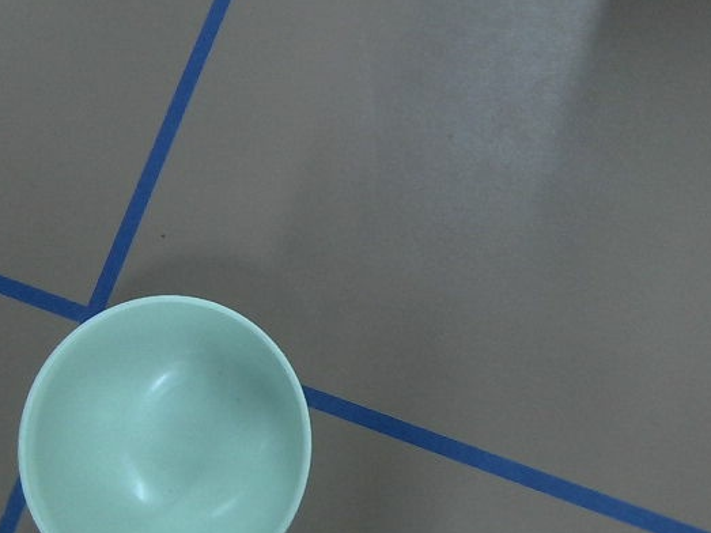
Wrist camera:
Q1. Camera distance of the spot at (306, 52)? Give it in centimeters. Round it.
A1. The depth is 37 centimetres.

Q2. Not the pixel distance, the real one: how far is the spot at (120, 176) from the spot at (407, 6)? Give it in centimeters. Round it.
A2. 19 centimetres

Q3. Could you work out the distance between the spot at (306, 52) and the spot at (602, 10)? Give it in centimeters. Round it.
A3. I get 17 centimetres.

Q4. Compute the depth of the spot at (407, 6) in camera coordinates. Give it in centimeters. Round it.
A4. Depth: 37 centimetres.

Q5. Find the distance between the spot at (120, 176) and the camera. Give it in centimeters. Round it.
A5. It's 36 centimetres away.

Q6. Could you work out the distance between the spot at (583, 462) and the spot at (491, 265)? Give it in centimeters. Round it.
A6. I'd say 12 centimetres.

